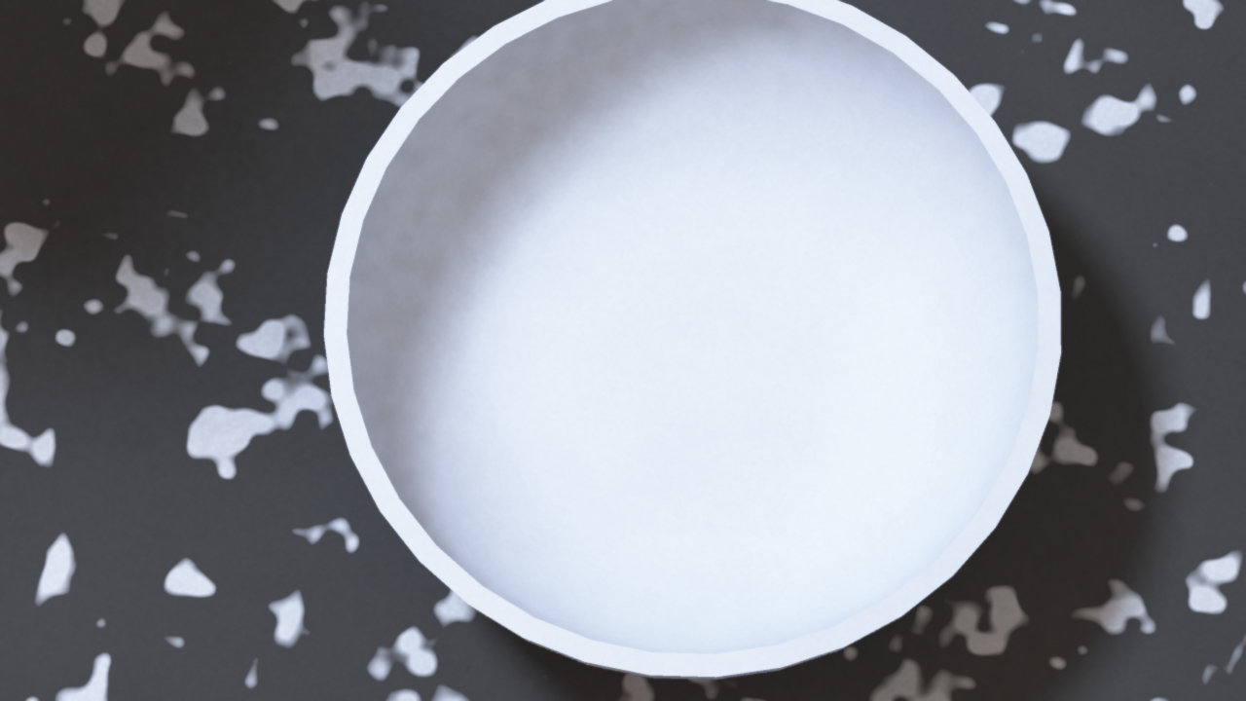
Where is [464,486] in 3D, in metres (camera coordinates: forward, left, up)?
(0.459, 0.022, -0.019)

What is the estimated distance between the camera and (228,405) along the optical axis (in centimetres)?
47.4

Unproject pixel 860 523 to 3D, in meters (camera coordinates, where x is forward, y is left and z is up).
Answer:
(0.460, -0.033, -0.024)

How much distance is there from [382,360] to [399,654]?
42mm

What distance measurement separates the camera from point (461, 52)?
455 mm

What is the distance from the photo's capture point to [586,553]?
0.461 metres

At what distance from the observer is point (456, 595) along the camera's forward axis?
46.6 cm

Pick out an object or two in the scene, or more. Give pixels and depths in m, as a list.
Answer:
- bowl [692,329]: 0.472 m

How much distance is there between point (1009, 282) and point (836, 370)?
1.18 inches

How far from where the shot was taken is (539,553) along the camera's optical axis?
458 millimetres

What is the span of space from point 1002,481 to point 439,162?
0.297 feet

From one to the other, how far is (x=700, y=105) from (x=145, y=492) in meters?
0.096

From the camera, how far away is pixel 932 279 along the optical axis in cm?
46.8

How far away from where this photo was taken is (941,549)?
44.2cm

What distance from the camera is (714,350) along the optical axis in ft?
1.547
